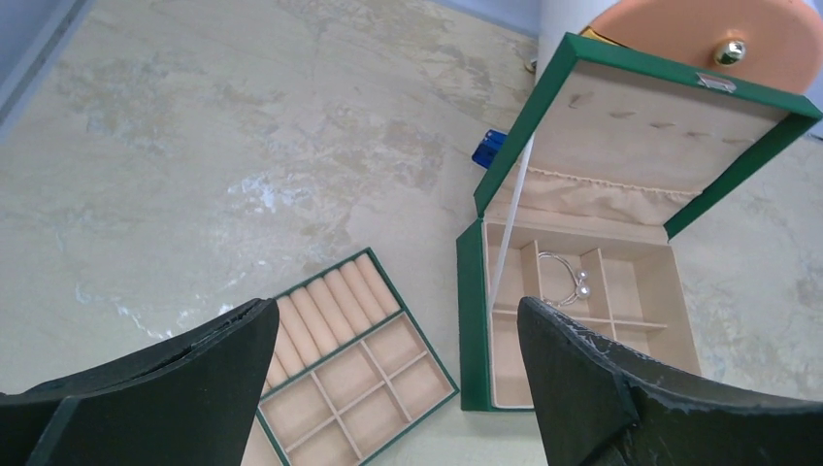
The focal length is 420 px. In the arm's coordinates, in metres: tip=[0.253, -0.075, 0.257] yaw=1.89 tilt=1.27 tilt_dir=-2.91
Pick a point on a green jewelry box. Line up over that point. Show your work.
Green jewelry box: pixel (358, 379)
Spot straight below the gripper: (329, 376)
Error right in the image ≈ 0.026 m
Error up in the image ≈ -0.002 m
Image right, in the arm's axes = (cos(yaw), sin(yaw)) = (cos(1.89), sin(1.89)) = (-0.314, 0.949)
Image up, in the arm's axes = (-sin(yaw), cos(yaw)) = (-0.949, -0.314)
Move = error right × image right + error up × image up = 0.026 × (-0.314, 0.949) + (-0.002) × (-0.949, -0.314) = (-0.006, 0.025) m
Goal = tip + move = (0.253, -0.075) + (-0.006, 0.025) = (0.247, -0.050) m
Length of the move = √((-0.006)² + 0.025²) = 0.026 m
Lined up already (within 0.02 m)? 0.026 ≥ 0.02, so no
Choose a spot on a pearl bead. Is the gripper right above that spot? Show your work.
Pearl bead: pixel (584, 291)
Spot straight below the gripper: (329, 376)
Error right in the image ≈ 0.261 m
Error up in the image ≈ 0.092 m
Image right, in the arm's axes = (cos(yaw), sin(yaw)) = (cos(1.89), sin(1.89)) = (-0.314, 0.949)
Image up, in the arm's axes = (-sin(yaw), cos(yaw)) = (-0.949, -0.314)
Move = error right × image right + error up × image up = 0.261 × (-0.314, 0.949) + 0.092 × (-0.949, -0.314) = (-0.169, 0.219) m
Goal = tip + move = (0.253, -0.075) + (-0.169, 0.219) = (0.084, 0.144) m
Length of the move = √((-0.169)² + 0.219²) = 0.277 m
Lined up (within 0.02 m)? 0.277 ≥ 0.02, so no
